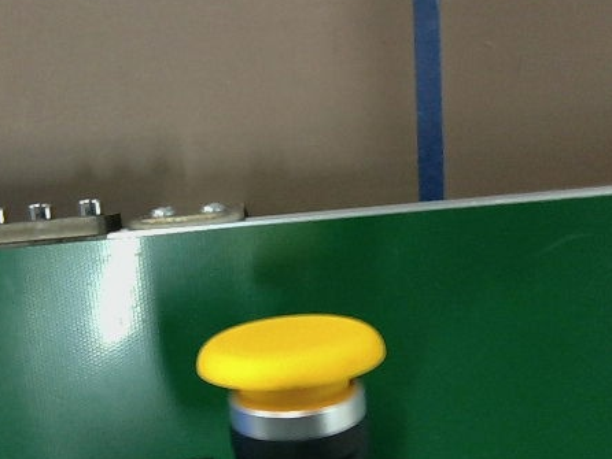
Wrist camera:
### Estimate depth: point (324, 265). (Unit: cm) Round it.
18cm.

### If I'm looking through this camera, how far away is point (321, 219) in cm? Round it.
18cm.

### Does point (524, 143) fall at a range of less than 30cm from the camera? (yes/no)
Yes.

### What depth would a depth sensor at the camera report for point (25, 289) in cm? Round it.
18cm.

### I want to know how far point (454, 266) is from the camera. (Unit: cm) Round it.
19cm.

